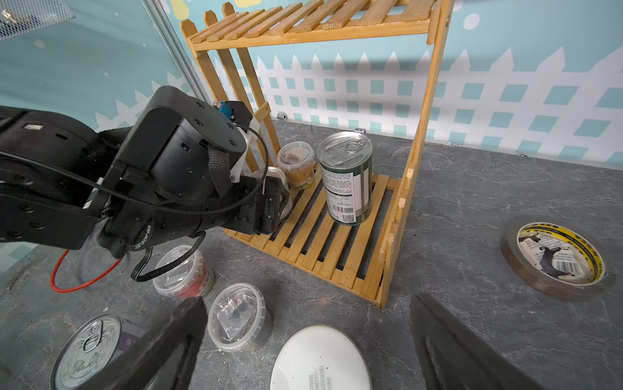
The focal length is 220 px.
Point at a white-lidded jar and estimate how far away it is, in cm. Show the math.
Location: (320, 357)
Edge pixels: (277, 357), (362, 357)
Span in pixels = 362 - 277 = 85 px
Real span: about 7.6 cm
Distance = focal length * real span / span in pixels = 220 * 7.6 / 85 = 19.7 cm
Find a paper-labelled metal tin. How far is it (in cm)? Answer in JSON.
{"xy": [347, 179], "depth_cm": 29.7}
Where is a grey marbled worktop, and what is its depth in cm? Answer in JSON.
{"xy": [472, 209], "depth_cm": 36.2}
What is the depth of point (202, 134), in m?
0.16
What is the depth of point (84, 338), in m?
0.27
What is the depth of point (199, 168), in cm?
17.1
